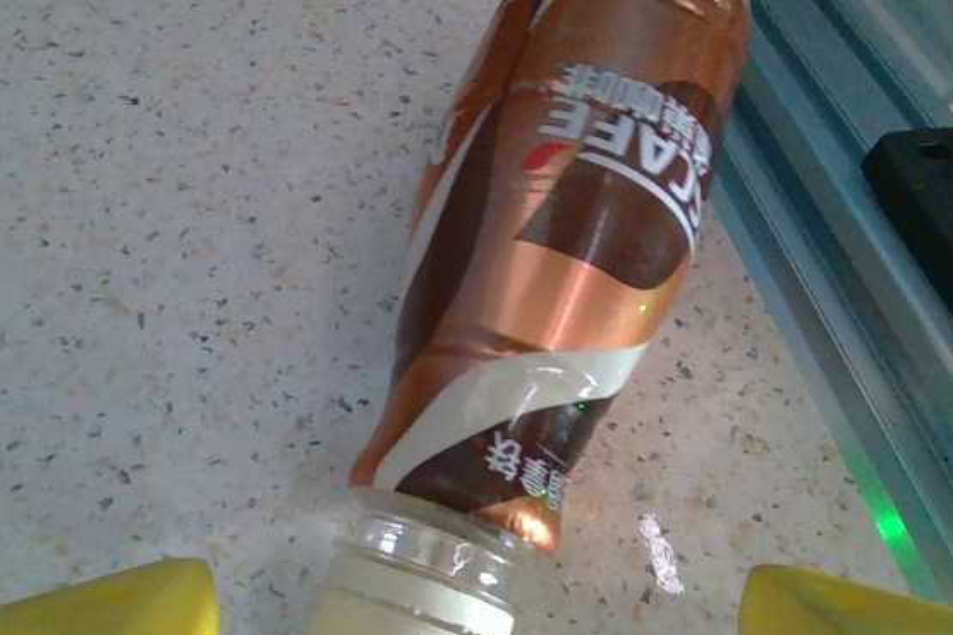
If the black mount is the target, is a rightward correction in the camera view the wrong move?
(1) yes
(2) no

(2)

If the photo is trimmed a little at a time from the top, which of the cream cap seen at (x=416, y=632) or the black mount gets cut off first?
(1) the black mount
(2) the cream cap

(1)

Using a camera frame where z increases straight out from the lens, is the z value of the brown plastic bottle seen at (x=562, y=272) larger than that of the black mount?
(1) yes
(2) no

(2)

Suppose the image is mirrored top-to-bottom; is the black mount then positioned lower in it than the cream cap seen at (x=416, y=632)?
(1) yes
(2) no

(1)

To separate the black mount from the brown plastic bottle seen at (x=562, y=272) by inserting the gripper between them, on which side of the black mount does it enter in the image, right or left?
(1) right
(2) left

(2)

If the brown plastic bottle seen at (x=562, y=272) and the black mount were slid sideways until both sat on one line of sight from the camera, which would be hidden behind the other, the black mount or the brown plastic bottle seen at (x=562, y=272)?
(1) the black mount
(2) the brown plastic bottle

(1)

